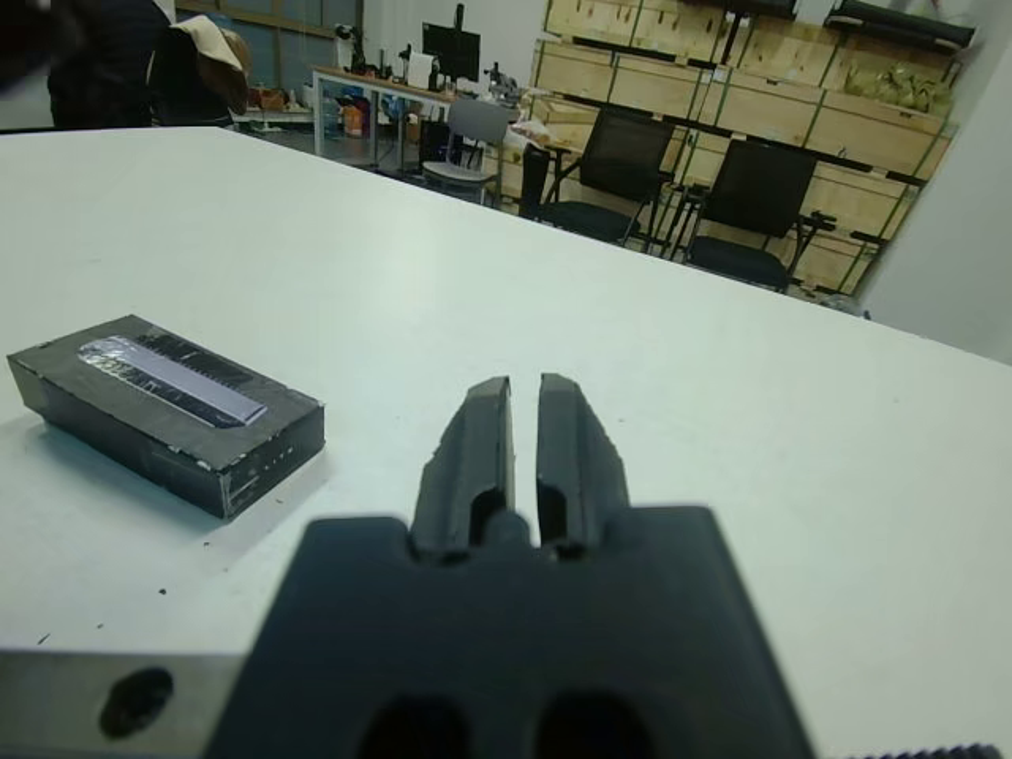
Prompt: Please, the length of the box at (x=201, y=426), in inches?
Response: It's about 4.8 in long.

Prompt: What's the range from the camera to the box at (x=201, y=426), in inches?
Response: The camera is 7.1 in from the box at (x=201, y=426).

